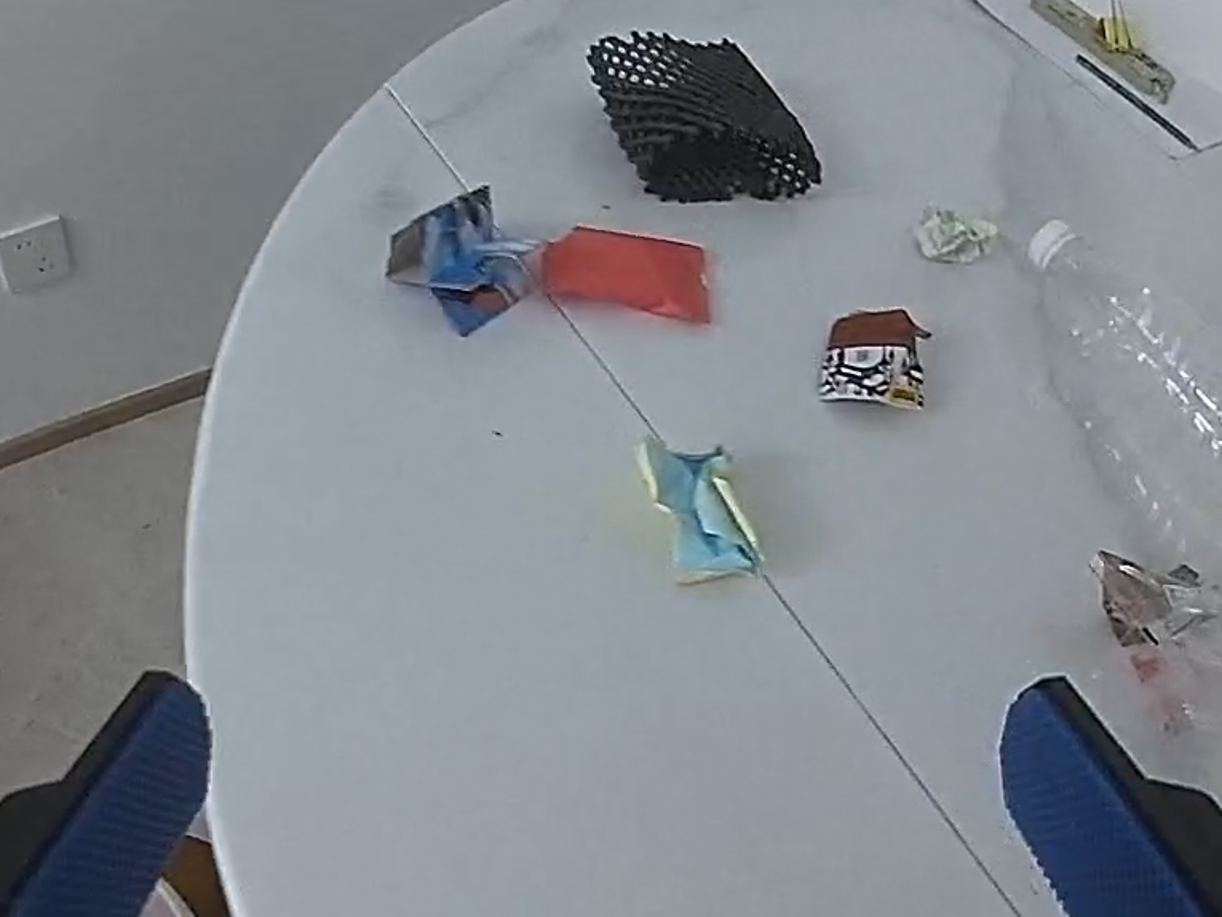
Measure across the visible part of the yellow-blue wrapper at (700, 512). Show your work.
Physical size ≈ 5.5 cm
Opposite edges: (680, 450), (723, 579)
Apparent size = √((723 - 680)² + (579 - 450)²) = 136 px
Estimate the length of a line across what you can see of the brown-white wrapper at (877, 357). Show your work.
Physical size ≈ 4.9 cm
Opposite edges: (822, 355), (921, 359)
Apparent size = √((921 - 822)² + (359 - 355)²) = 99 px
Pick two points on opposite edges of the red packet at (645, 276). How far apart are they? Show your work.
Physical size ≈ 8.9 cm
Opposite edges: (536, 257), (711, 288)
Apparent size = √((711 - 536)² + (288 - 257)²) = 178 px
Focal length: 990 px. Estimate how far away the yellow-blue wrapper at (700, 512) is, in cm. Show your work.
Depth = focal length × physical size / apparent size = 990 × 5.5 / 136 = 40.0 cm
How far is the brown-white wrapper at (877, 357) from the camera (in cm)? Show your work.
Depth = focal length × physical size / apparent size = 990 × 4.9 / 99 = 49.0 cm
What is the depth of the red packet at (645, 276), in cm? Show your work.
Depth = focal length × physical size / apparent size = 990 × 8.9 / 178 = 49.5 cm
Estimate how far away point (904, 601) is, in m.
0.402
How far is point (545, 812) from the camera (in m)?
0.320
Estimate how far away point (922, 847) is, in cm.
33.2
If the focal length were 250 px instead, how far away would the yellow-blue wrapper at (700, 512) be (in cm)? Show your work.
Depth = focal length × physical size / apparent size = 250 × 5.5 / 136 = 10.1 cm
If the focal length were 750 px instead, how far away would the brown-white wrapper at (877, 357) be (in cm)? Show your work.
Depth = focal length × physical size / apparent size = 750 × 4.9 / 99 = 37.1 cm
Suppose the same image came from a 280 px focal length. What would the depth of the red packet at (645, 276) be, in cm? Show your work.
Depth = focal length × physical size / apparent size = 280 × 8.9 / 178 = 14.0 cm
